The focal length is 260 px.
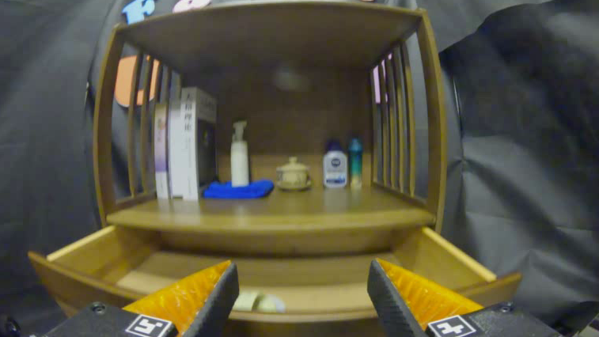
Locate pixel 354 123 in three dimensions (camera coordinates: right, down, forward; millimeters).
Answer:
(149, -140, 677)

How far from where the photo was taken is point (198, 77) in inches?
25.90

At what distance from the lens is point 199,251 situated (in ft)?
1.561

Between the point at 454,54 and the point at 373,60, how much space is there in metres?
0.658

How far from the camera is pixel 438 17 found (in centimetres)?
79.3

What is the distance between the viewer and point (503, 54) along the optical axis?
606 millimetres

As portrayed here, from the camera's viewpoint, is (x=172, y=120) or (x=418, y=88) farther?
(x=418, y=88)

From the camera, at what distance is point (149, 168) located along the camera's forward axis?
0.500 m

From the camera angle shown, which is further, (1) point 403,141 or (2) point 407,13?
(1) point 403,141

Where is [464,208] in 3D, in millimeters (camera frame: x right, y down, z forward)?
(653, 186, 846)

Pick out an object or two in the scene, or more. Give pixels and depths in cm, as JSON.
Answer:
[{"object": "countertop", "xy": [269, 216], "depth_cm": 40.7}, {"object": "blue cloth", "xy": [239, 191], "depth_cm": 53.9}, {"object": "pump bottle", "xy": [240, 154], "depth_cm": 63.8}, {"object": "slim teal bottle", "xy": [356, 162], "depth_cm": 66.1}, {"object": "small lidded pot", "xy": [294, 173], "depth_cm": 60.6}]

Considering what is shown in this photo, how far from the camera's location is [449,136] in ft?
2.961

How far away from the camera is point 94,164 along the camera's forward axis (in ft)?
1.072

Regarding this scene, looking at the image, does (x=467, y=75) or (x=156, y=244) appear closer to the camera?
(x=156, y=244)

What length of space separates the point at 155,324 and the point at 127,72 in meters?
1.349

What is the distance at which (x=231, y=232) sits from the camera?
339 mm

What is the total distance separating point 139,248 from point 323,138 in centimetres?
54.1

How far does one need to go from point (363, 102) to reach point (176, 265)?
25.44 inches
